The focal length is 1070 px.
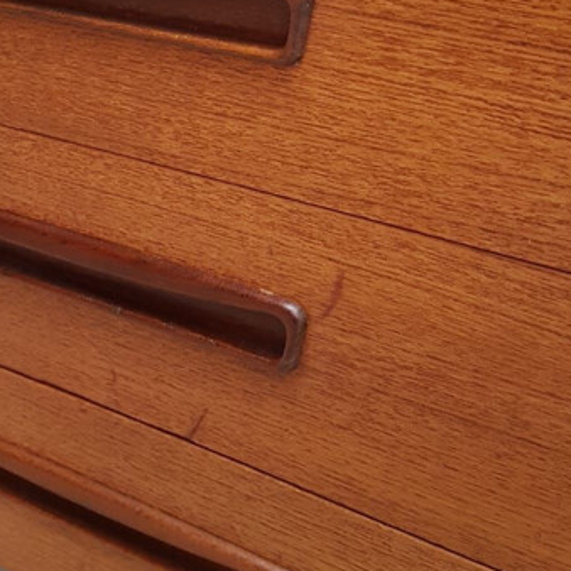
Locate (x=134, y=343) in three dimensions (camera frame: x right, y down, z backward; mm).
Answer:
(-70, 26, -499)

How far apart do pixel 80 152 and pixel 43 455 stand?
6.8 inches

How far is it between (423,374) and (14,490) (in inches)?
10.7

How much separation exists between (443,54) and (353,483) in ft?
0.62

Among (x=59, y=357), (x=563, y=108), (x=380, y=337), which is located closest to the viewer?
(x=563, y=108)

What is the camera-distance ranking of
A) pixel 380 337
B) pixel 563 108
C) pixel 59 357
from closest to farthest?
pixel 563 108
pixel 380 337
pixel 59 357

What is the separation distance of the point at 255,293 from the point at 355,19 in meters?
0.13

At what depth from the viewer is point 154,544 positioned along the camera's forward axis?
56 cm

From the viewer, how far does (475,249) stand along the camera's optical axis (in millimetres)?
394

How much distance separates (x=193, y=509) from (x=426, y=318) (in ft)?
0.56

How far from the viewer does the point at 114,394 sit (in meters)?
0.52

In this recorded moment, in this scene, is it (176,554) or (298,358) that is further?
(176,554)

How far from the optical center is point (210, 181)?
1.45 feet

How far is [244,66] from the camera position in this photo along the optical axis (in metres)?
0.41

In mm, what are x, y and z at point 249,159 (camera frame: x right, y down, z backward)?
(-15, -51, -428)

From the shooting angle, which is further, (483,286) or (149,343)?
(149,343)

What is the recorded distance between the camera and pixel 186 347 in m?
0.48

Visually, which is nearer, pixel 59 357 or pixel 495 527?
pixel 495 527

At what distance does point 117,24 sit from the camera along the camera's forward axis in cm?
43

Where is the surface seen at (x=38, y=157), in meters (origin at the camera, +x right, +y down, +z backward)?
(-0.11, -0.06, -0.49)

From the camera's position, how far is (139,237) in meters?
0.47

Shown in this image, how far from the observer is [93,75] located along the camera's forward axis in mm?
455

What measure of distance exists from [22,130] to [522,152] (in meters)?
0.24
